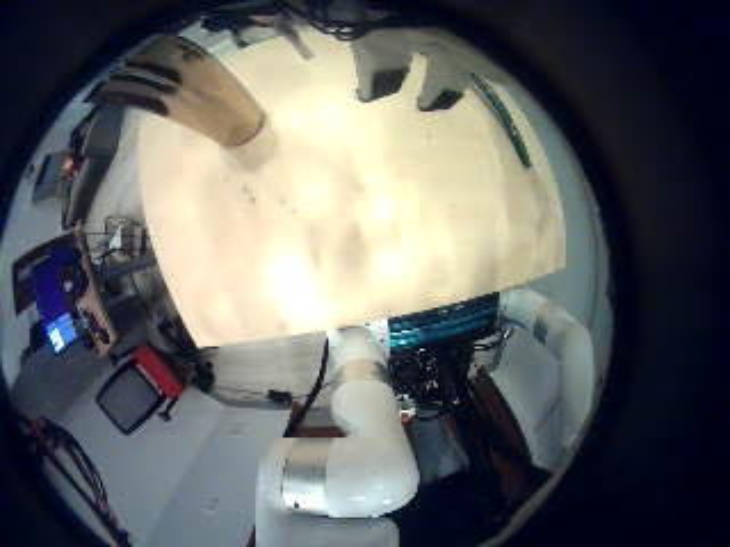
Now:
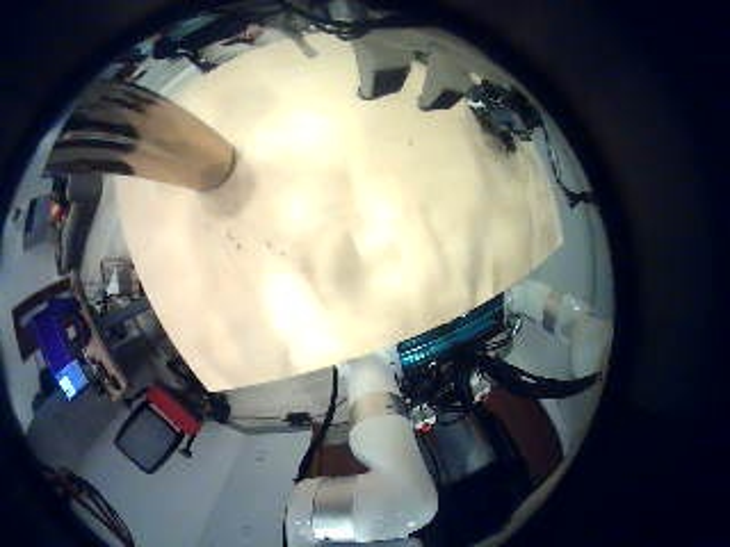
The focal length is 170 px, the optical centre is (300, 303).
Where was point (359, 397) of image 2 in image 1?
[345, 362]
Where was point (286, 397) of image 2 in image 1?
[270, 374]
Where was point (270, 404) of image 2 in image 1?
[254, 379]
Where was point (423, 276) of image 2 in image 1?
[423, 257]
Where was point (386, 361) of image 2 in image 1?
[376, 337]
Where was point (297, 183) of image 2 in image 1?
[318, 151]
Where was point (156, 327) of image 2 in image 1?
[152, 286]
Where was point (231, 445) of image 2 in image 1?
[210, 415]
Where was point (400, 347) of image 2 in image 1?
[392, 325]
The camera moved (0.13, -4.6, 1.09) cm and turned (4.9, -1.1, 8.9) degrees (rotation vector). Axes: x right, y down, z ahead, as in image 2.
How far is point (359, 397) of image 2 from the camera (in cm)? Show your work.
Same point in image 1: (345, 362)
Lens distortion: too large to triangulate
Estimated depth ≈ 25.1 cm
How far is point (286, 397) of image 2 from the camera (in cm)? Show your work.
Same point in image 1: (270, 374)
Lens distortion: too large to triangulate
Estimated depth ≈ 133.2 cm
